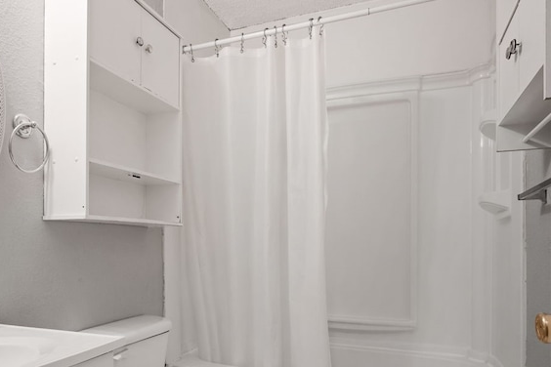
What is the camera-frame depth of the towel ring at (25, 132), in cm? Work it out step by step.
Edges: (26, 115), (26, 174)
Real size across the view ≈ 18.2 cm
Size in pixels = 174 - 115 = 59 px
Focal length ≈ 430 px
Distance from the camera = focal length * real size / size in pixels = 430 * 18.2 / 59 = 132.6 cm
